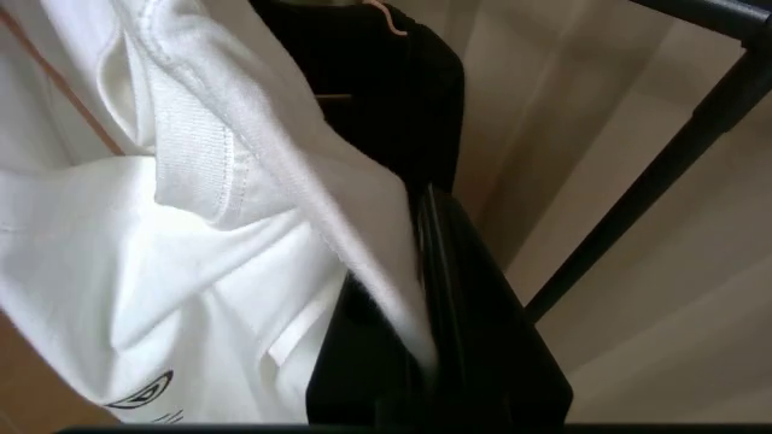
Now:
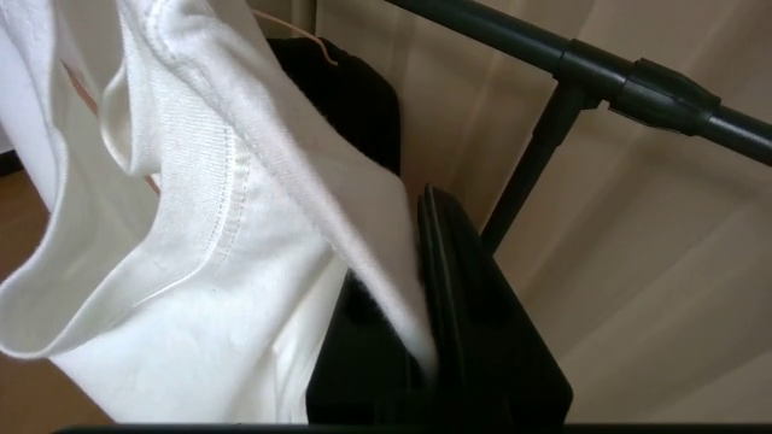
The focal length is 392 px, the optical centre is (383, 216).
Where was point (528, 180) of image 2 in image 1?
[675, 170]
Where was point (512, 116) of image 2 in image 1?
[593, 86]
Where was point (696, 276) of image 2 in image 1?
out of view
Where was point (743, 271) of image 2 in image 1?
out of view
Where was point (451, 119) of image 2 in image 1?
[518, 91]
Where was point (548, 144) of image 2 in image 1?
[714, 127]
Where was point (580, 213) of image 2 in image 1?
[667, 191]
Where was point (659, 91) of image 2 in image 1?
out of view
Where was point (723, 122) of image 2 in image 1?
out of view
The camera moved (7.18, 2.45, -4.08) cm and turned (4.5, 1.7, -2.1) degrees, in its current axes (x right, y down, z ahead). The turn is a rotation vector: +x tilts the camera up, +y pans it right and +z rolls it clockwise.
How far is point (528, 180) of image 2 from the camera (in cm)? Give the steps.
Match in image 1: (675, 170)
Lens distortion: small
Without the rotation = (675, 170) rotated by (-4.5, -1.7, 2.1) degrees = (657, 212)
Parallax in x = 657 − 528 = 129 px
Pixels from centre = 657 − 383 = 274 px
Depth = (focal length × move right − pixels from centre × move ahead) ÷ parallax = (392 × 7.18 − 274 × (-4.08)) ÷ 129 = (2814.56 − (-1117.92)) ÷ 129 = 3932.48 ÷ 129 = 30.5 cm
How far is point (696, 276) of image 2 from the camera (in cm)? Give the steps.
Match in image 1: out of view, so can't triangulate
Depth by eye ≈ 48.9 cm
